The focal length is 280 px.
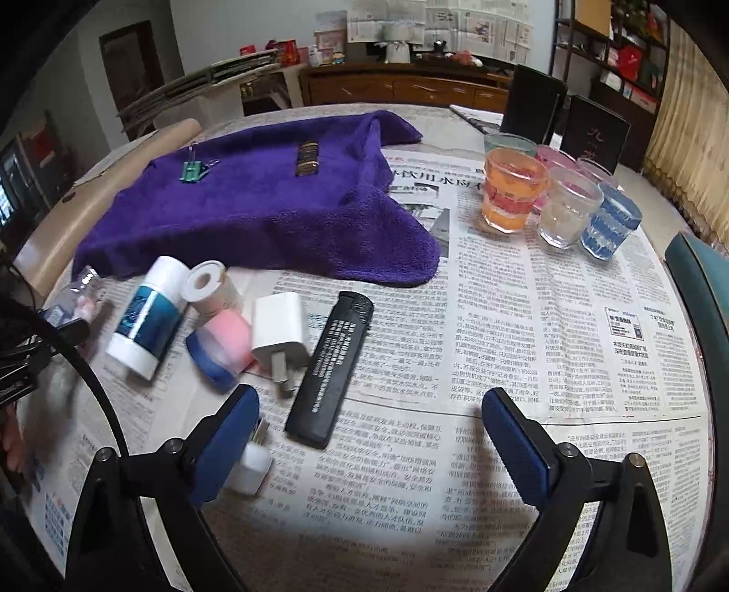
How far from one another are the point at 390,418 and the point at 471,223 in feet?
0.505

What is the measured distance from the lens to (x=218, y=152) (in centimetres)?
29.2

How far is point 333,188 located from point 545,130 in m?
0.272

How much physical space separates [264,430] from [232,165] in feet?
1.009

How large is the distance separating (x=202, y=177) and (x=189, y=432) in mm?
298

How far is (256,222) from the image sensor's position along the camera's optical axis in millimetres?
154

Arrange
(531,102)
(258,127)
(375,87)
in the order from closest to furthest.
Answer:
(531,102) < (258,127) < (375,87)

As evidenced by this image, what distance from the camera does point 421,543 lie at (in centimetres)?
8.6

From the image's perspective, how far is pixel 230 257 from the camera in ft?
0.566

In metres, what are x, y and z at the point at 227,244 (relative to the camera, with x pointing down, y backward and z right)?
(-0.044, -0.165, -0.094)

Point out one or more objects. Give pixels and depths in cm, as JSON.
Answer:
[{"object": "black lighter", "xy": [330, 369], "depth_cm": 12.5}, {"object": "white charger", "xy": [280, 330], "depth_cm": 12.0}, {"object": "small white adapter", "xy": [250, 464], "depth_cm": 9.3}]

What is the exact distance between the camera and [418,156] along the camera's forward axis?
0.268 metres

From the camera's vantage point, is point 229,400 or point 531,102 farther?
point 531,102

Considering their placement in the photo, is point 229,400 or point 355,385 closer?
point 229,400

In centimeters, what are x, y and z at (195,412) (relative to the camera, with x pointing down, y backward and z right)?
(5.4, -12.3, -9.4)

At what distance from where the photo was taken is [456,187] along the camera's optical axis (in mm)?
229

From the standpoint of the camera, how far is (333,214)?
0.149m

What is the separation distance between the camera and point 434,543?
0.281ft
